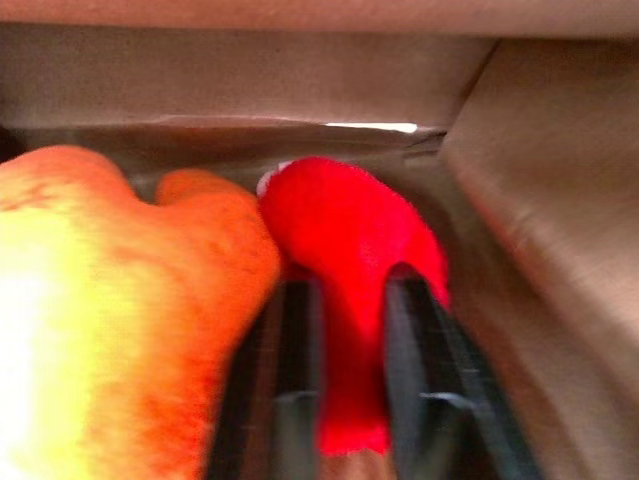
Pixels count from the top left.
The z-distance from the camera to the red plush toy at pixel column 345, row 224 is 9 centimetres.
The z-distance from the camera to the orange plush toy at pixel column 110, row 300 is 7 centimetres.
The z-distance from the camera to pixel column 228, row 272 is 8 centimetres.
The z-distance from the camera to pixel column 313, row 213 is 9 centimetres.
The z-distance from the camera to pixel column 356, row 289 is 8 centimetres.
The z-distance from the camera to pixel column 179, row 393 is 7 centimetres.
